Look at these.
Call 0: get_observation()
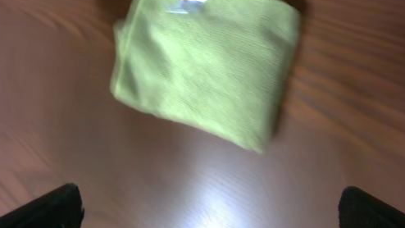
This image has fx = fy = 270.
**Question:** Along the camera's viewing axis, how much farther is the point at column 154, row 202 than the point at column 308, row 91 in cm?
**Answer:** 6.2 cm.

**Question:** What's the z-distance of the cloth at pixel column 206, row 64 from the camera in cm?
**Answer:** 22.1 cm.

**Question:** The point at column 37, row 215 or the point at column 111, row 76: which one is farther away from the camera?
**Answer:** The point at column 111, row 76.

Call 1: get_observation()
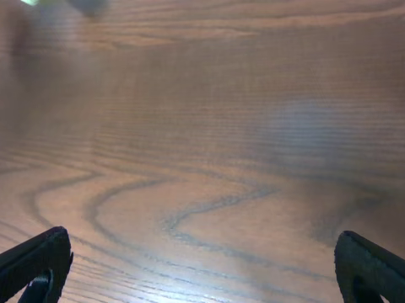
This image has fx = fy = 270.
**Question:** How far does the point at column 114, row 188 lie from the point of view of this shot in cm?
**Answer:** 30.1 cm.

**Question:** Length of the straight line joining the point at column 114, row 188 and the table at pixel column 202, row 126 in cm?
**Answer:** 11.9 cm.

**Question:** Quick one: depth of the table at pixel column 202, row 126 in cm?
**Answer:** 29.4 cm.

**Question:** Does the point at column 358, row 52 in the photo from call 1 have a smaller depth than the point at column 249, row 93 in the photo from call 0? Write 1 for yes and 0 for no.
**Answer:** 0

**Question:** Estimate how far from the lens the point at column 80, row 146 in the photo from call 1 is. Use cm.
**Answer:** 33.7 cm.

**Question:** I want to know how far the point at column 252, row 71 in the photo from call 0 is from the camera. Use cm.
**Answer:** 20.7 cm.

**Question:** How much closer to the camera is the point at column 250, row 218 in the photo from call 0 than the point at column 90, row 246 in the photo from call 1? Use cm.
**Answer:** 4.4 cm.

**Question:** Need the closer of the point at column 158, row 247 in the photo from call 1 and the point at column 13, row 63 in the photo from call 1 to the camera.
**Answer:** The point at column 158, row 247 in the photo from call 1.

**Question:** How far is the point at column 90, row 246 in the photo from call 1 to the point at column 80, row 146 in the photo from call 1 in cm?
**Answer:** 12.2 cm.

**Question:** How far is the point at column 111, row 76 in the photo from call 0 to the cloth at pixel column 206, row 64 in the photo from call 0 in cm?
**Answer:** 15.2 cm.

